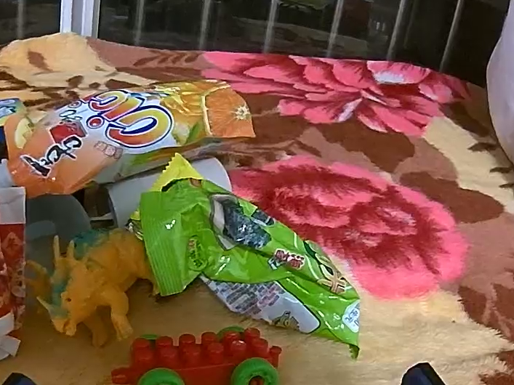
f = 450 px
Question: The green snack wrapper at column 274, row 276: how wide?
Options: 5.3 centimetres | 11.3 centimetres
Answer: 5.3 centimetres

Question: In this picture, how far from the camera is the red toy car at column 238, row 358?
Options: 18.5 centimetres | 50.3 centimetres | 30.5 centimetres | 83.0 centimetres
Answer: 18.5 centimetres

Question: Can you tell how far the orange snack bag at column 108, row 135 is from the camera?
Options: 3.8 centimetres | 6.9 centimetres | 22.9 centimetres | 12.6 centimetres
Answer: 22.9 centimetres

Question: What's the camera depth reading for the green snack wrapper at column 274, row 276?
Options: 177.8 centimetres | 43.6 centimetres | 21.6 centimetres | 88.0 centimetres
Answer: 21.6 centimetres

